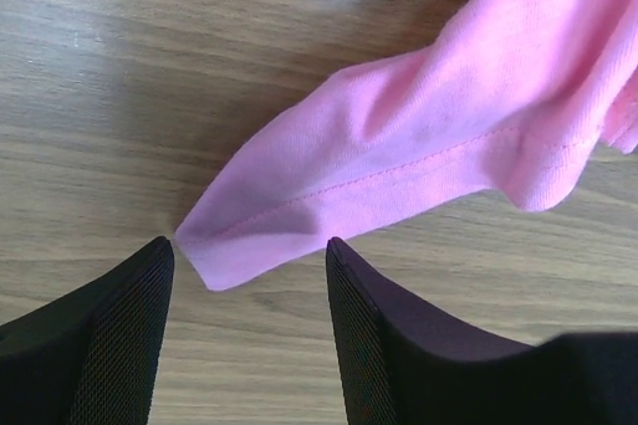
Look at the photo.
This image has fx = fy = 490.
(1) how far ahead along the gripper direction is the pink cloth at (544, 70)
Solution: 1.3 centimeters.
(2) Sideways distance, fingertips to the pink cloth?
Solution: Right 7.2 centimeters.
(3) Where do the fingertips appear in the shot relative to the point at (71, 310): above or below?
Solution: Above.
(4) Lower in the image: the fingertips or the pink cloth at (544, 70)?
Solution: The fingertips.
